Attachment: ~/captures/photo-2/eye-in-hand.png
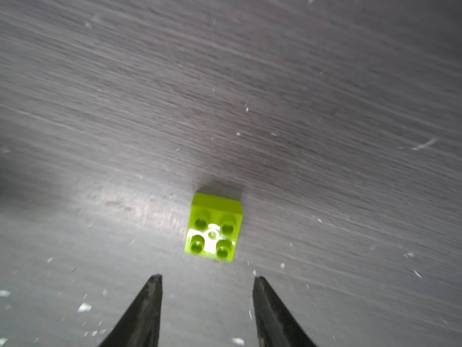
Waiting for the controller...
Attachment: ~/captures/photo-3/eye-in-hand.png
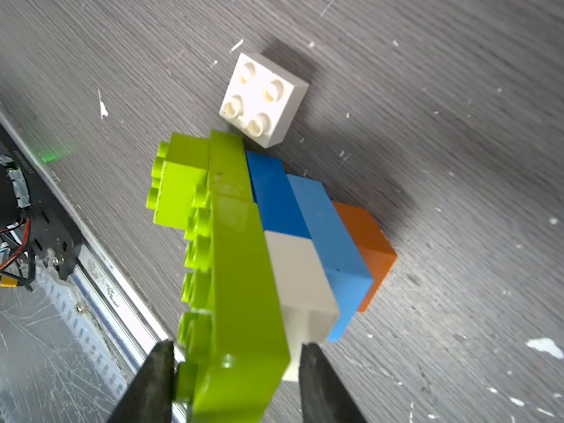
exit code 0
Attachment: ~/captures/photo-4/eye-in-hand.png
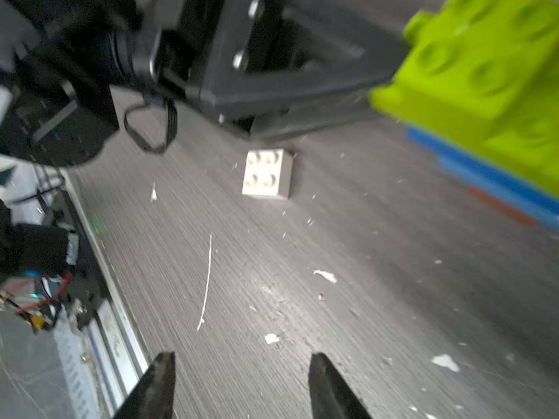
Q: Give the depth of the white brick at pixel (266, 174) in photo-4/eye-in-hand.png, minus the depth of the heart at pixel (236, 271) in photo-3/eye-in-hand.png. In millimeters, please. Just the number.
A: 118
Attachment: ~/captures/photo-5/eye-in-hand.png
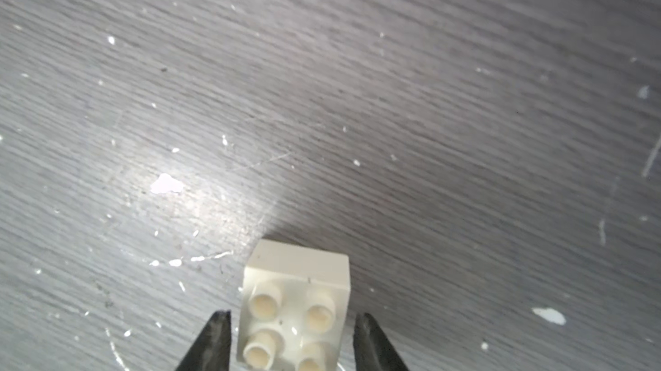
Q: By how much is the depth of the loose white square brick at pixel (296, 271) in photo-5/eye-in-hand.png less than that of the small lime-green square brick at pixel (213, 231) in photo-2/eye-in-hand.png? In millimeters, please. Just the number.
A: 29
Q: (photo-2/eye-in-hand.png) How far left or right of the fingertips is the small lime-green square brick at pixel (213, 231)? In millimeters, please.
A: left: 7
